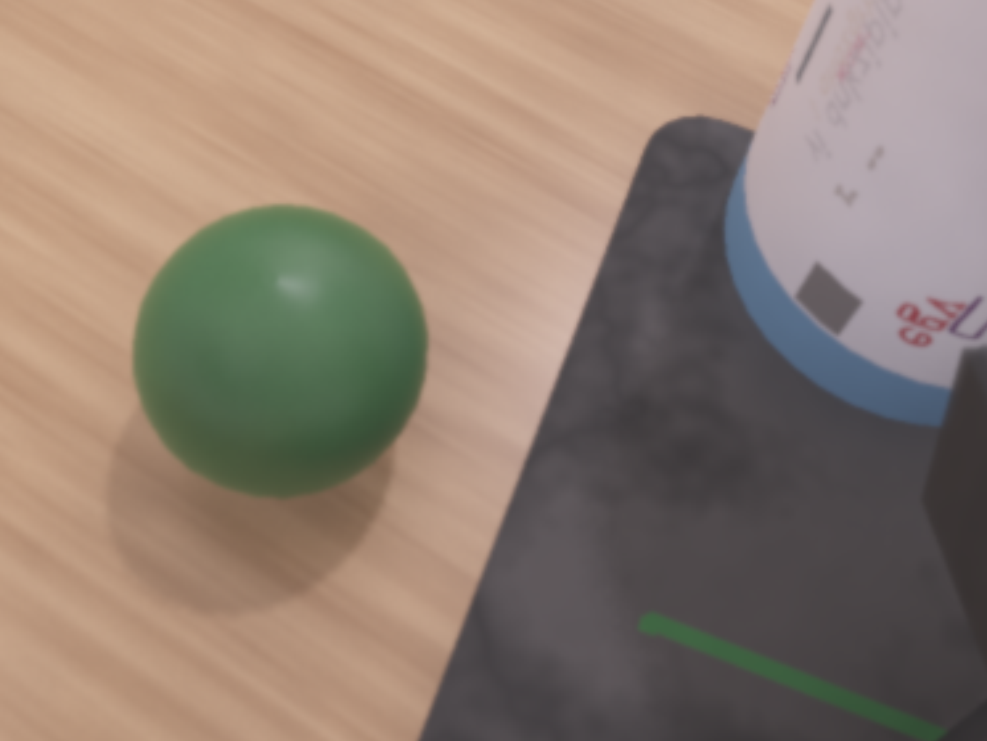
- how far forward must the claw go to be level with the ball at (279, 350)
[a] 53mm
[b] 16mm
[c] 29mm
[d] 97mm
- [c]
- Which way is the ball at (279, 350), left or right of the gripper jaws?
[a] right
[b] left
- [b]
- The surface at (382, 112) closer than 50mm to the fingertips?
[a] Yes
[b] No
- [b]
